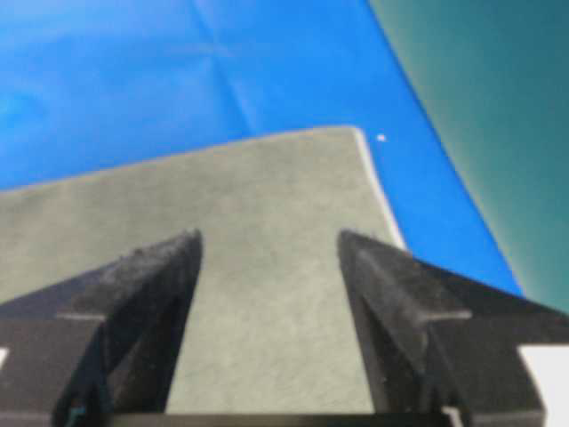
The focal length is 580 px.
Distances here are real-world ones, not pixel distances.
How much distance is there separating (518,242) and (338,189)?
12.3 cm

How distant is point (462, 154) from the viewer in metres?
0.41

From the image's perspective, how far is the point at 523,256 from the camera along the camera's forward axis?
0.38 meters

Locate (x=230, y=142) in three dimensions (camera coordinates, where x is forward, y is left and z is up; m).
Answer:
(0.403, 0.035, 0.055)

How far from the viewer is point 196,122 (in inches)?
16.07

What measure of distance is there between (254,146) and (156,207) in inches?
3.20

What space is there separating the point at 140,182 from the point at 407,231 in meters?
0.18

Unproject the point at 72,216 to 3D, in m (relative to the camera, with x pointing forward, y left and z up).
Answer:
(0.368, 0.133, 0.003)

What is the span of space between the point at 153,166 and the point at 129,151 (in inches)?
0.82

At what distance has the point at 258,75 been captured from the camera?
43.1 centimetres

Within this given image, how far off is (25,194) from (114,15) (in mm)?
159

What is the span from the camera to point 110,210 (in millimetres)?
372

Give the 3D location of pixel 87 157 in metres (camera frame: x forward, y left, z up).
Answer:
(0.387, 0.130, 0.043)

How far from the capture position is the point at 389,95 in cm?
43.6

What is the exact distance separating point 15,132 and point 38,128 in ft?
0.05

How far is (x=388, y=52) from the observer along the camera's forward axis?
454mm

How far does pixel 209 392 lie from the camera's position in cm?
33.0

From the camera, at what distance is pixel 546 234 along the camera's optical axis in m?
0.36
